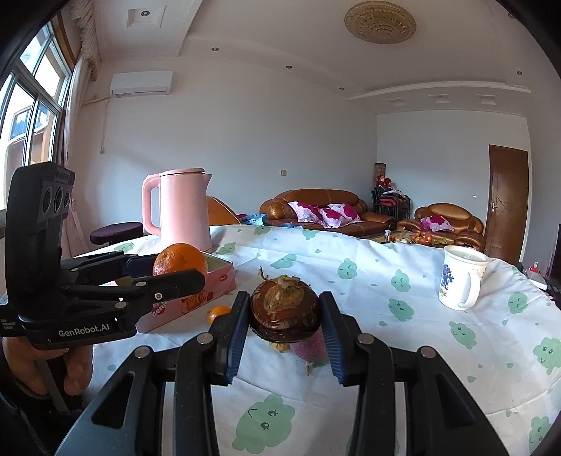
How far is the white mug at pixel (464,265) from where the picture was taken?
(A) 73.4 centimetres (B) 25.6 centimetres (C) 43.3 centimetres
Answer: (B)
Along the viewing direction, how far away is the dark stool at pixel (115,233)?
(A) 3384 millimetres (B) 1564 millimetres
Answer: (B)
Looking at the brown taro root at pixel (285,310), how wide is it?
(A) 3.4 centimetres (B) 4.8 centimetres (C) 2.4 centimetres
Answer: (A)
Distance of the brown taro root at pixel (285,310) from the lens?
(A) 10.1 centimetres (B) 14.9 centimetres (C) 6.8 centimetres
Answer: (A)
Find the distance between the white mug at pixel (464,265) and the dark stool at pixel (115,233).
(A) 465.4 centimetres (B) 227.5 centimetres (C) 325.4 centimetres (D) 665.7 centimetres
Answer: (B)
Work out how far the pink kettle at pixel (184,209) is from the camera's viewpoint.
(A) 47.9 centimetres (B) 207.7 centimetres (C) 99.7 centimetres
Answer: (A)
